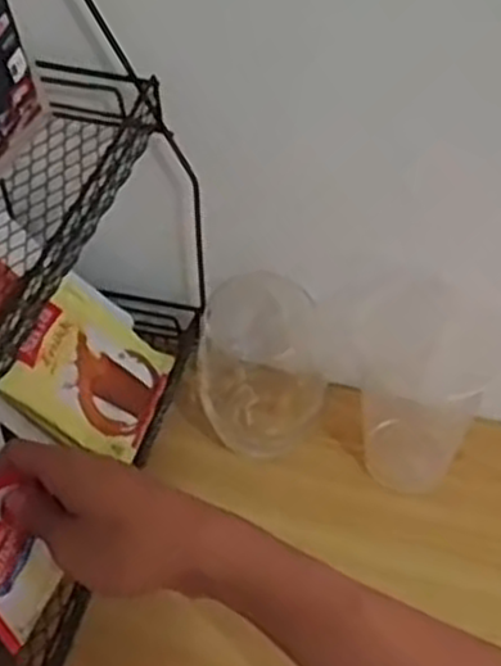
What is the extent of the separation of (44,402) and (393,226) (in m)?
0.237

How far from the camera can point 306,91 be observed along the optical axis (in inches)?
20.51

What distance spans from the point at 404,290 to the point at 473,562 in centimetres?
17.7

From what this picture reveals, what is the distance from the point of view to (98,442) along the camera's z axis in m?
0.589

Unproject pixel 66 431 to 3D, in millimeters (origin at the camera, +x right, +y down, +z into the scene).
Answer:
(-116, 62, 581)

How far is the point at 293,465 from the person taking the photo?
0.631 m

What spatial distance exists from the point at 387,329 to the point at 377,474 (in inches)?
3.91

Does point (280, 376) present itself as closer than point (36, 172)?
No

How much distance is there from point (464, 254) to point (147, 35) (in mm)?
220

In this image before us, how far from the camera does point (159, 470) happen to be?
0.618 meters

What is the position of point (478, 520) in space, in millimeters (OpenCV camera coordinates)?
(146, 120, 608)

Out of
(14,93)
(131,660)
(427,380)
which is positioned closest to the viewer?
(14,93)

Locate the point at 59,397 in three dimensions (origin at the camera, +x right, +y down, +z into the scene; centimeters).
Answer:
(-12.0, 4.1, 58.1)

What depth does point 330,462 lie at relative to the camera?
2.078 ft

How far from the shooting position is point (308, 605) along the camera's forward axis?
41.6cm

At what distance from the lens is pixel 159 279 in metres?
0.645

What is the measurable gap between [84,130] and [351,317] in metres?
0.204

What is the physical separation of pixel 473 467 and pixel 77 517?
28.8cm

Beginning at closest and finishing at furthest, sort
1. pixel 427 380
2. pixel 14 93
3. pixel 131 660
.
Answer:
1. pixel 14 93
2. pixel 131 660
3. pixel 427 380

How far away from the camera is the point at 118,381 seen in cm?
60.7

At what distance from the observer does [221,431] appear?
634 millimetres

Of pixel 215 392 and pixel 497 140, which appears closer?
pixel 497 140

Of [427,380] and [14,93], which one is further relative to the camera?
[427,380]
